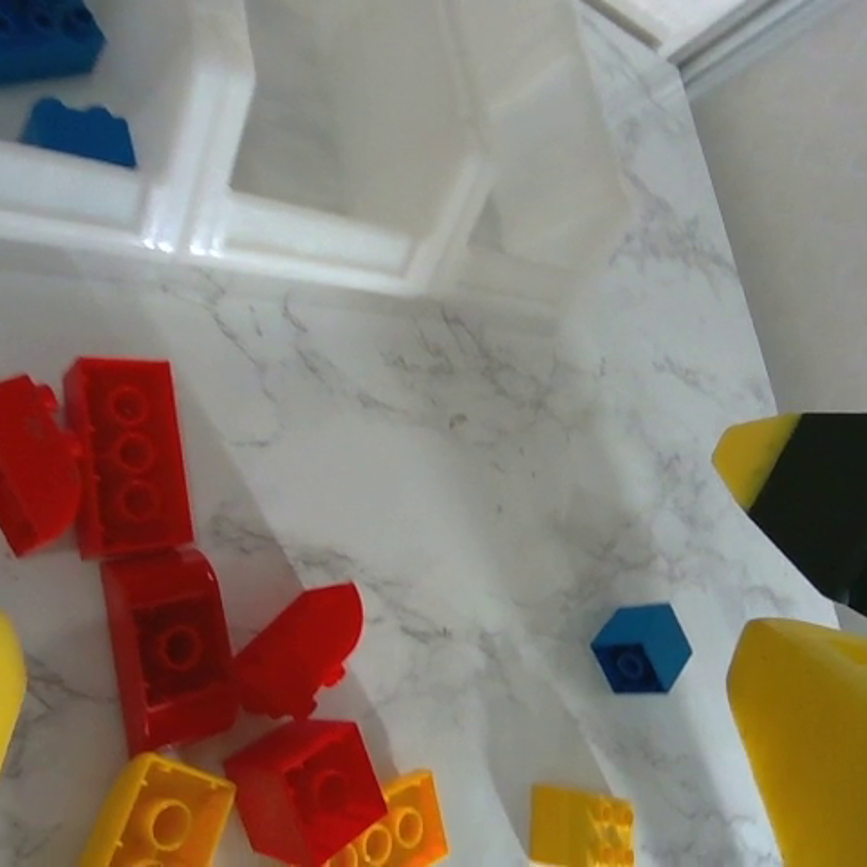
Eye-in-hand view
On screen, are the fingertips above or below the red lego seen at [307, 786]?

In the photo, the fingertips are above the red lego seen at [307, 786].

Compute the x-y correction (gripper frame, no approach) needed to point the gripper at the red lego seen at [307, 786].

Move the gripper 2.0 cm left and 12.8 cm down.

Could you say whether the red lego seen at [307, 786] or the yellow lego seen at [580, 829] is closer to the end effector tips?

The nearer one: the red lego.

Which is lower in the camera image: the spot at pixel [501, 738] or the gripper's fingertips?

In the camera image, the spot at pixel [501, 738] appears lower than the gripper's fingertips.

